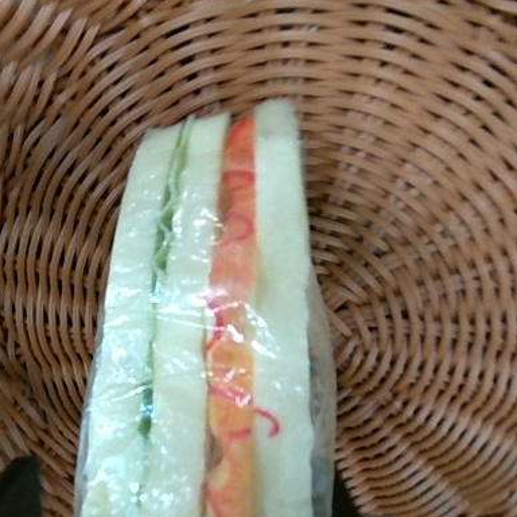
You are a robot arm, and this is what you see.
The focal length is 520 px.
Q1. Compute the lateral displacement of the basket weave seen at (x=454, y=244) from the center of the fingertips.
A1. Right 9 cm.

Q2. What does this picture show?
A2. It shows a layered sandwich in clear plastic wrap lying in a brown woven basket.

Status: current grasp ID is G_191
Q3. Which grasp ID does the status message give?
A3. G_191

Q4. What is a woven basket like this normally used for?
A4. Holding or carrying things

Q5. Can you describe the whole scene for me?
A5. A plastic-wrapped sandwich with pale bread and layers of green and orange-red filling lies in a brown wicker basket. The basket's woven strands fill the background, and light glints off the wrapping. Dark shapes show at the bottom edge, probably parts of the gripper.

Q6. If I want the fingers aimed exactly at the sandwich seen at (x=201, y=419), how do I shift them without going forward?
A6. Right 1 cm; up 4 cm.

